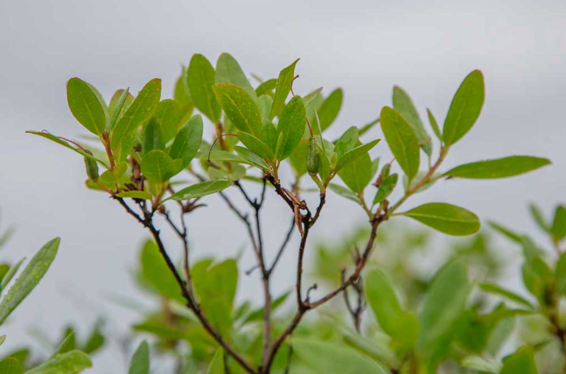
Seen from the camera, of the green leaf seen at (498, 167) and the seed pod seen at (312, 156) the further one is the green leaf.
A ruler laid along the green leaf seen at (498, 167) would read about 4.0 centimetres.
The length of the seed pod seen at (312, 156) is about 1.2 centimetres.
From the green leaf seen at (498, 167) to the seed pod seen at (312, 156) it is 8.8 centimetres.
